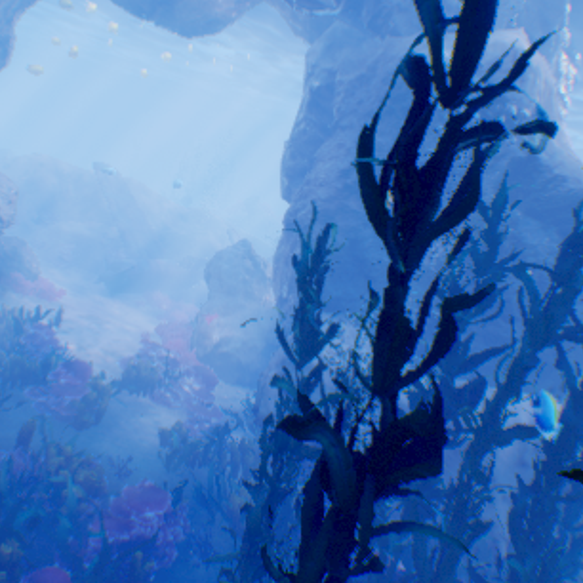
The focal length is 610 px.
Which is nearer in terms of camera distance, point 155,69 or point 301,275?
point 301,275

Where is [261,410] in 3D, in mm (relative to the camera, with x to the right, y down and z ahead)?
(-631, 2173, 12086)

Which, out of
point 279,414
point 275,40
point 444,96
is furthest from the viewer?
point 275,40

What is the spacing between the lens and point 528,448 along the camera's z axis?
37.9ft

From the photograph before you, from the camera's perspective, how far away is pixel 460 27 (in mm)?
3009

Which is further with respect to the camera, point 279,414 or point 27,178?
point 27,178

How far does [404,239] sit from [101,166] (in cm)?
2794

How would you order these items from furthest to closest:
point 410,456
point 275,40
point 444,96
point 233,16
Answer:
point 275,40
point 233,16
point 410,456
point 444,96

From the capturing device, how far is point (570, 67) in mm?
16940

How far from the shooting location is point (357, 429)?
12.2ft

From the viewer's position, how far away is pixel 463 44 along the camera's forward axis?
303 cm

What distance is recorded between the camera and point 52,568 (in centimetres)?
816

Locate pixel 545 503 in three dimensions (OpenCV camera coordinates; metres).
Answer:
(2.75, 2.25, 7.43)

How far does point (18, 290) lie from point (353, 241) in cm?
1159

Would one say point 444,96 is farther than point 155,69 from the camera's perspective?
No

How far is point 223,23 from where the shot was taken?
18189 millimetres

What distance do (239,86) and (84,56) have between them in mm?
24203

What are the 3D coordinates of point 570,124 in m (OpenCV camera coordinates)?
(14.01, -8.70, 31.53)

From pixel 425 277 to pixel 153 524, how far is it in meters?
7.26

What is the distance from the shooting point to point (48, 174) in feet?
95.3

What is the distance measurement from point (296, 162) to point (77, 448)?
886cm

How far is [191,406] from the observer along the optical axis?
46.9ft

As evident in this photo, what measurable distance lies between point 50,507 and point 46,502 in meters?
0.11
